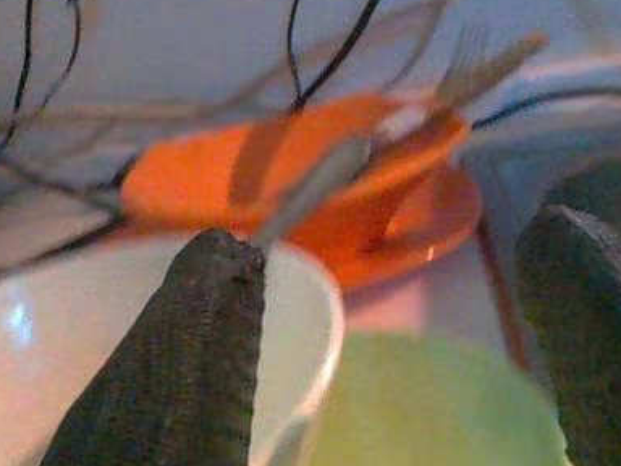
The spot at <298, 65> vs the spot at <411, 295>: is the first one farther from the camera?
a) Yes
b) No
a
What is the distance between the spot at <411, 295> and the spot at <235, 204>, measured point to point?
a) 14.4 centimeters
b) 56.4 centimeters
c) 28.5 centimeters
d) 7.3 centimeters
a
So is the spot at <223, 283> further from the camera than 5 centimeters, would you say?
a) No
b) Yes
b
From the camera's point of view, which is nearer: the spot at <235, 204> or the spot at <164, 308>?
a) the spot at <235, 204>
b) the spot at <164, 308>
b
What's the range from the camera to the spot at <146, 440>?
a) 6.2 centimeters
b) 13.7 centimeters
a
